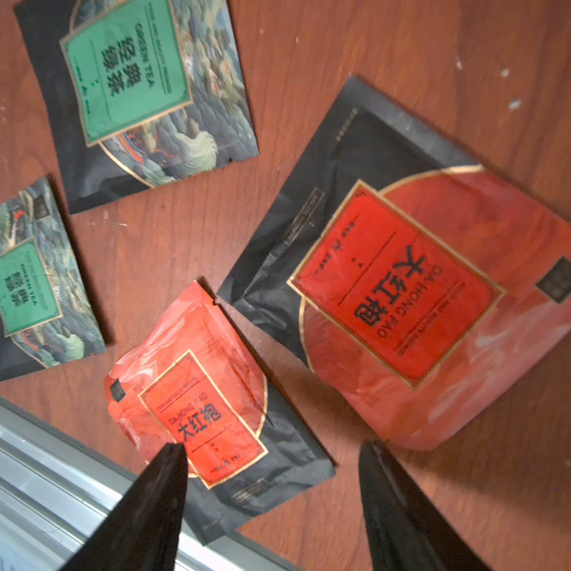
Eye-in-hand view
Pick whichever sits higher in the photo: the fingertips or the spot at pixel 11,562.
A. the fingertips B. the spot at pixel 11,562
A.
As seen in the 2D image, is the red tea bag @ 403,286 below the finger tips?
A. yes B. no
B.
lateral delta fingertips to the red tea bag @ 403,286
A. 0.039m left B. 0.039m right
B.
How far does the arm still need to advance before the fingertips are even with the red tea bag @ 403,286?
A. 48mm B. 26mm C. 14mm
B.
